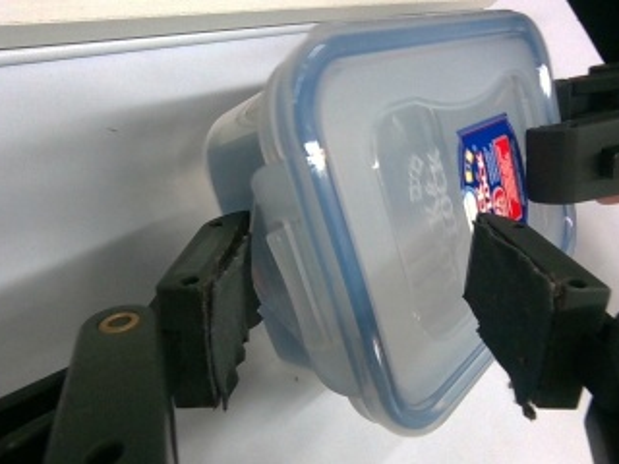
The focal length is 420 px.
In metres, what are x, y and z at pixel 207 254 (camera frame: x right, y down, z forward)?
(-0.019, 0.004, 0.079)

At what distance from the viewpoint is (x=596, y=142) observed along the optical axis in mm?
114

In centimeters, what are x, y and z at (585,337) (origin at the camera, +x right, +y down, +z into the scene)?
(4.3, 1.6, 6.4)

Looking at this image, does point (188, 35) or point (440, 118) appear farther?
point (188, 35)

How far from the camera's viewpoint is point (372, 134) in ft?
0.265

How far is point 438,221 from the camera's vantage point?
90mm

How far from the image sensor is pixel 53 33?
11.9 centimetres

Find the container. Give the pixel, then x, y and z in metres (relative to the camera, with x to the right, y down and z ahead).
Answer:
[397, 223], at (0.017, -0.002, 0.083)

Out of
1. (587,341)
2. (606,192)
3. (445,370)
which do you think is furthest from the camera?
(606,192)

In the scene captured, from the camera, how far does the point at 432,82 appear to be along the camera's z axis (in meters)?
0.094

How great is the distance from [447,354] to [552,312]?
30mm

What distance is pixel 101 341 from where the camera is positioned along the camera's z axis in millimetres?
62

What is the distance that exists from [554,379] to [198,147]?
0.119m

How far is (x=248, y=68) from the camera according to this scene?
0.164 metres

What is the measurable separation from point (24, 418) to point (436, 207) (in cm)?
8.1

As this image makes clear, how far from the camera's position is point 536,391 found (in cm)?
7.1

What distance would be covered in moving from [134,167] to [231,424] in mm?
80

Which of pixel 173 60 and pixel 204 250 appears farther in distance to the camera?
pixel 173 60
